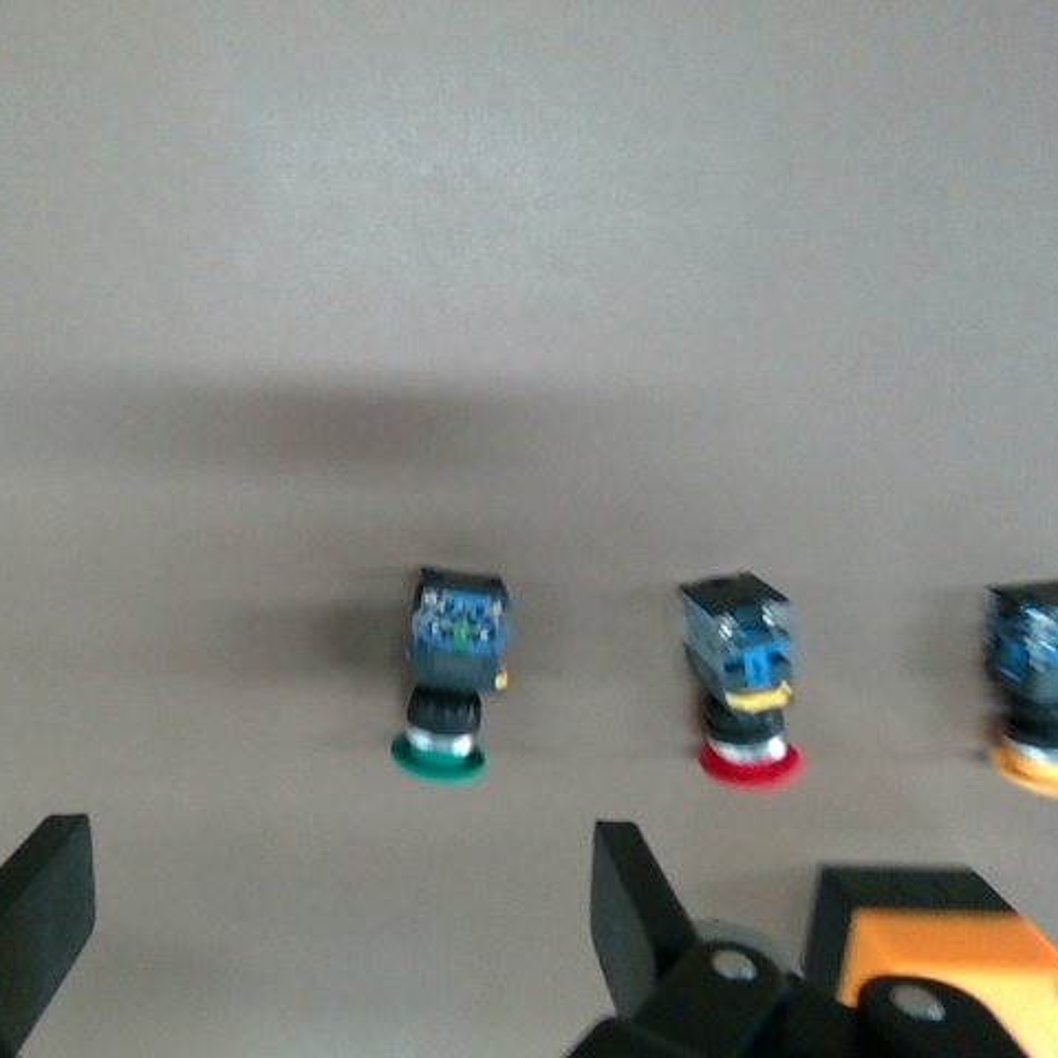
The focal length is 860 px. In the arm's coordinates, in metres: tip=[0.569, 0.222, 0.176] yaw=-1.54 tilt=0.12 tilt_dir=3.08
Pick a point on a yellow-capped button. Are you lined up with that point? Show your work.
Yellow-capped button: pixel (1043, 702)
Going straight down, the gripper lands at: (379, 579)
Error right in the image ≈ 0.257 m
Error up in the image ≈ -0.046 m
Image right, in the arm's axes = (cos(yaw), sin(yaw)) = (cos(-1.54), sin(-1.54)) = (0.031, -1.000)
Image up, in the arm's axes = (-sin(yaw), cos(yaw)) = (1.000, 0.031)
Move = error right × image right + error up × image up = 0.257 × (0.031, -1.000) + (-0.046) × (1.000, 0.031) = (-0.038, -0.258) m
Goal = tip + move = (0.569, 0.222) + (-0.038, -0.258) = (0.531, -0.036) m
Length of the move = √((-0.038)² + (-0.258)²) = 0.261 m
Lined up (within 0.02 m)? 0.261 ≥ 0.02, so no
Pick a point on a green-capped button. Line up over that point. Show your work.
Green-capped button: pixel (450, 671)
Going straight down, the gripper lands at: (379, 579)
Error right in the image ≈ 0.027 m
Error up in the image ≈ -0.029 m
Image right, in the arm's axes = (cos(yaw), sin(yaw)) = (cos(-1.54), sin(-1.54)) = (0.031, -1.000)
Image up, in the arm's axes = (-sin(yaw), cos(yaw)) = (1.000, 0.031)
Move = error right × image right + error up × image up = 0.027 × (0.031, -1.000) + (-0.029) × (1.000, 0.031) = (-0.028, -0.028) m
Goal = tip + move = (0.569, 0.222) + (-0.028, -0.028) = (0.541, 0.194) m
Length of the move = √((-0.028)² + (-0.028)²) = 0.040 m
Lined up before the move (within 0.02 m)? 0.040 ≥ 0.02, so no
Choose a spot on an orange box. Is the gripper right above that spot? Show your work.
Orange box: pixel (933, 948)
Going straight down, the gripper lands at: (379, 579)
Error right in the image ≈ 0.216 m
Error up in the image ≈ -0.143 m
Image right, in the arm's axes = (cos(yaw), sin(yaw)) = (cos(-1.54), sin(-1.54)) = (0.031, -1.000)
Image up, in the arm's axes = (-sin(yaw), cos(yaw)) = (1.000, 0.031)
Move = error right × image right + error up × image up = 0.216 × (0.031, -1.000) + (-0.143) × (1.000, 0.031) = (-0.136, -0.220) m
Goal = tip + move = (0.569, 0.222) + (-0.136, -0.220) = (0.433, 0.002) m
Length of the move = √((-0.136)² + (-0.220)²) = 0.259 m
Lined up (within 0.02 m)? 0.259 ≥ 0.02, so no
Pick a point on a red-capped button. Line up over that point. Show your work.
Red-capped button: pixel (741, 679)
Going straight down, the gripper lands at: (379, 579)
Error right in the image ≈ 0.134 m
Error up in the image ≈ -0.031 m
Image right, in the arm's axes = (cos(yaw), sin(yaw)) = (cos(-1.54), sin(-1.54)) = (0.031, -1.000)
Image up, in the arm's axes = (-sin(yaw), cos(yaw)) = (1.000, 0.031)
Move = error right × image right + error up × image up = 0.134 × (0.031, -1.000) + (-0.031) × (1.000, 0.031) = (-0.027, -0.135) m
Goal = tip + move = (0.569, 0.222) + (-0.027, -0.135) = (0.542, 0.087) m
Length of the move = √((-0.027)² + (-0.135)²) = 0.138 m
Lined up before the move (within 0.02 m)? 0.138 ≥ 0.02, so no
